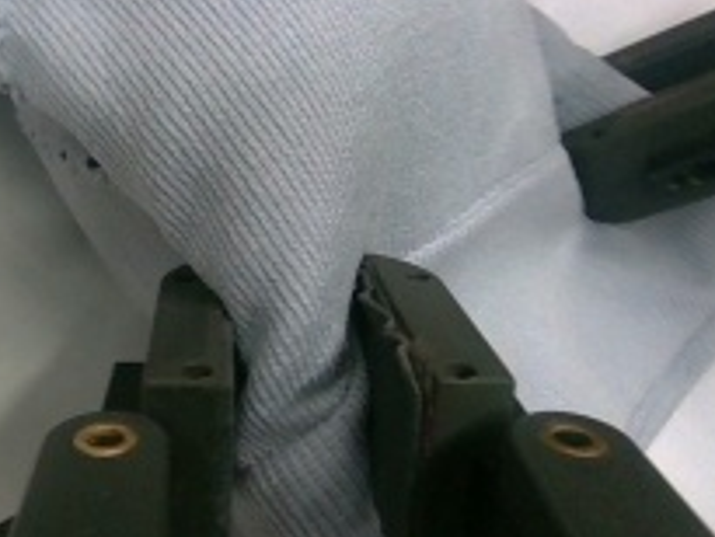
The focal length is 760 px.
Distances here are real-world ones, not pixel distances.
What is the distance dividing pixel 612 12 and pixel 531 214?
118 mm

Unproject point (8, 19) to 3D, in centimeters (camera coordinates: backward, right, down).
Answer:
(-9.1, -4.4, -3.2)

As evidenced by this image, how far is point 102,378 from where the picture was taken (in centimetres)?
12.8

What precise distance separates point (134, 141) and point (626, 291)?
0.128 meters

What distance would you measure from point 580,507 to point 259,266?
0.045 m

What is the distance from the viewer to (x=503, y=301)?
0.152 m

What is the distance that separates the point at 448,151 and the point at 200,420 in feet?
0.232

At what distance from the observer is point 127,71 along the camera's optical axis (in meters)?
0.091

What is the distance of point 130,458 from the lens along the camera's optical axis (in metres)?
0.065

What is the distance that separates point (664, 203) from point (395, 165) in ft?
0.273

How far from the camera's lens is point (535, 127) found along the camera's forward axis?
0.159 meters

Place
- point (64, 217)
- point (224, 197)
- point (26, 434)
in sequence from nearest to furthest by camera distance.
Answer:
point (224, 197) < point (26, 434) < point (64, 217)

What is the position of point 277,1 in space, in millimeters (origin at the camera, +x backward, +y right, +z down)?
(-96, -10, -34)

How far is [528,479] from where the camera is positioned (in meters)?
0.070

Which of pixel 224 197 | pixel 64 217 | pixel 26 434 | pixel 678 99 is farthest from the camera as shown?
pixel 678 99

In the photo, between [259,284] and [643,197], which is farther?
[643,197]

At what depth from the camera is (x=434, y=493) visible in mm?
81

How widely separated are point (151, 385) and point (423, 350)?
0.029 meters

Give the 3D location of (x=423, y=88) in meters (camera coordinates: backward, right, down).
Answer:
(-0.120, 0.009, -0.027)

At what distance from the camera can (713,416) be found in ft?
0.599

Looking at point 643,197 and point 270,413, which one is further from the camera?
point 643,197

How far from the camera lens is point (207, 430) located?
0.075 metres
